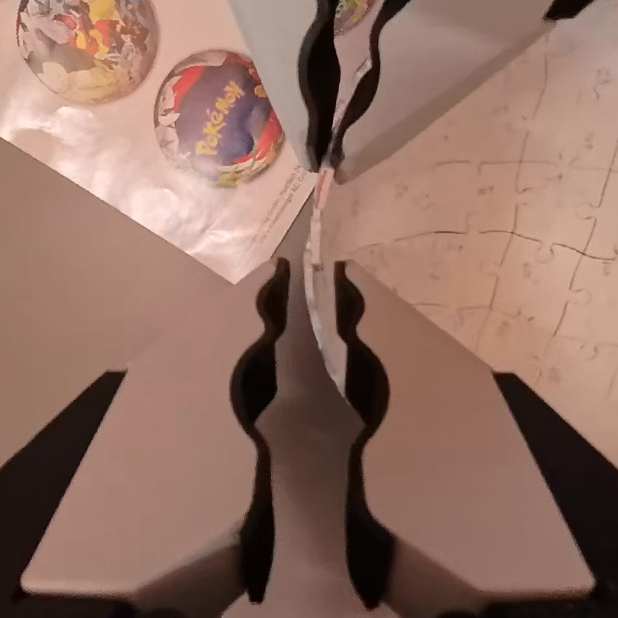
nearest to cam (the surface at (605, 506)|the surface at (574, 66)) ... The surface at (605, 506)
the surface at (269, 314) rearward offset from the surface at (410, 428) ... 33 mm
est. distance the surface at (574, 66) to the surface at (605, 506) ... 129 mm
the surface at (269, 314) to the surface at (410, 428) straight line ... 44 mm
